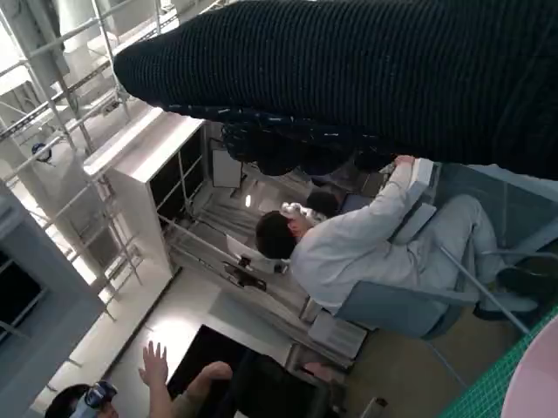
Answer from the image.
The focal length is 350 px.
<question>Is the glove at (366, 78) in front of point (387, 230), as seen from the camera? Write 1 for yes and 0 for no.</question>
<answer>1</answer>
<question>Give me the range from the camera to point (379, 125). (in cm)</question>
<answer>7.2 cm</answer>
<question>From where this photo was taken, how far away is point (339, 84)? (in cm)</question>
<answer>7.1 cm</answer>
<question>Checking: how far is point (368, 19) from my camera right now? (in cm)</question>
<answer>6.8 cm</answer>
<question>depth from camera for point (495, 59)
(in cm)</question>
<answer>6.0 cm</answer>
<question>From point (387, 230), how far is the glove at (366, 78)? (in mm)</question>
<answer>1002 mm</answer>
